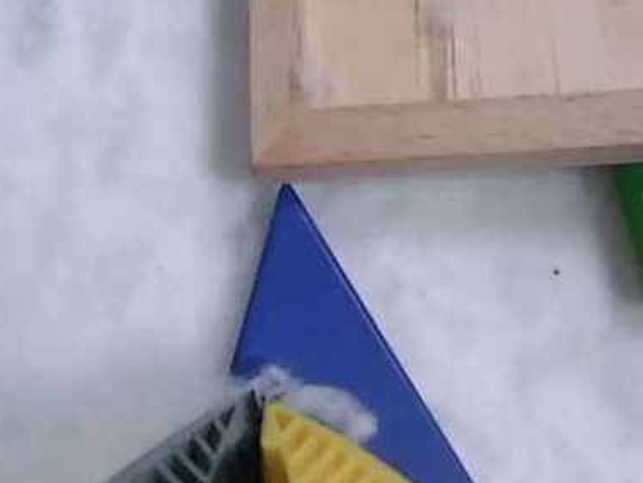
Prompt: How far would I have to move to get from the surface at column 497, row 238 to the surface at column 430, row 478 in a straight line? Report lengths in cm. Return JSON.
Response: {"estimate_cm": 4.5}

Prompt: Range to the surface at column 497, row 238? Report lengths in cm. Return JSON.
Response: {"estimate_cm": 14.1}

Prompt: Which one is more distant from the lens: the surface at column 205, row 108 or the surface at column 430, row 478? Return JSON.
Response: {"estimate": "surface at column 205, row 108"}

